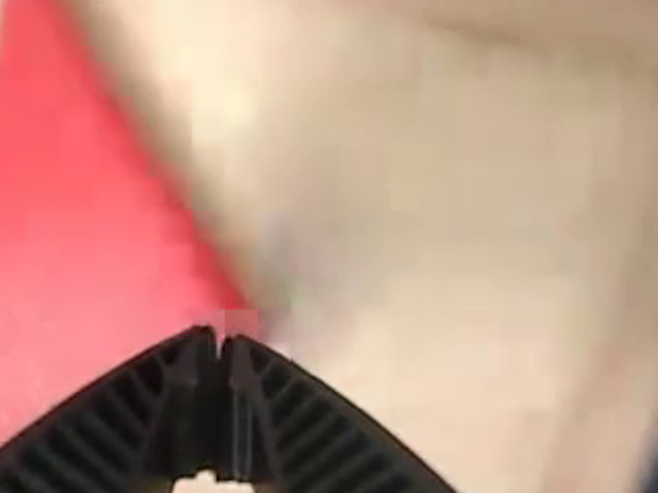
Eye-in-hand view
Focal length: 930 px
**Question:** What's the depth to the spot at pixel column 196, row 355 in cm? A rough figure will do. Tell me briefly.
**Answer:** Around 12 centimetres.

**Question:** Distance from the spot at pixel column 159, row 236 to the red triangle at column 62, row 275 in cm? A rough figure will do. Tell me briefly.
**Answer:** Estimated: 2 centimetres.

**Question:** At what distance from the camera does the red triangle at column 62, row 275 appear in cm? A rough figure will do. Tell me briefly.
**Answer:** Around 16 centimetres.

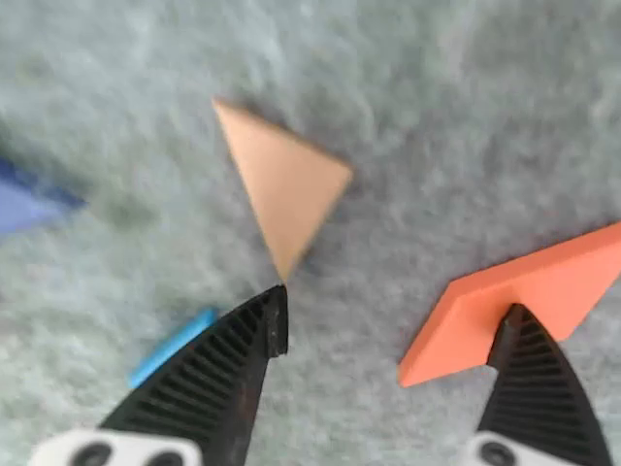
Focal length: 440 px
**Question:** What's the depth to the spot at pixel column 561, row 64 in cm? A rough figure will do. Tell me briefly.
**Answer:** Around 8 centimetres.

**Question:** Distance from the spot at pixel column 136, row 93 to the tan triangle at column 281, row 180 in cm? A rough figure will do. Tell me briefly.
**Answer:** Estimated: 4 centimetres.

**Question:** At what distance from the camera does the tan triangle at column 281, row 180 appear in cm? A rough figure will do. Tell me briefly.
**Answer:** Around 10 centimetres.

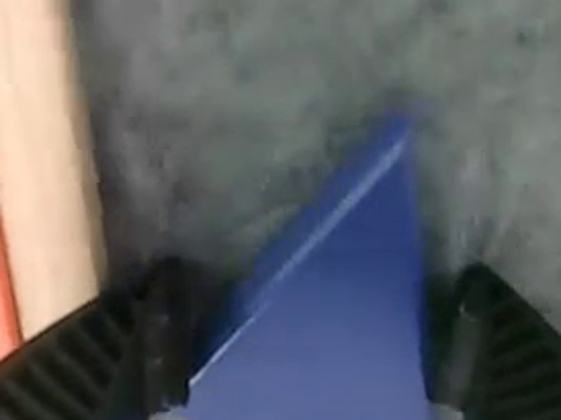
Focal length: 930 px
**Question:** What's the depth to the dark blue wooden triangle at column 334, row 378 in cm? A rough figure will do. Tell me briefly.
**Answer:** Around 12 centimetres.

**Question:** Distance from the spot at pixel column 158, row 324 to the spot at pixel column 107, row 388 in cm? A rough figure will do. Tell me briefly.
**Answer:** Estimated: 1 centimetre.

**Question:** At what distance from the camera does the spot at pixel column 158, row 324 appear in cm? A rough figure will do. Tell me briefly.
**Answer:** Around 11 centimetres.

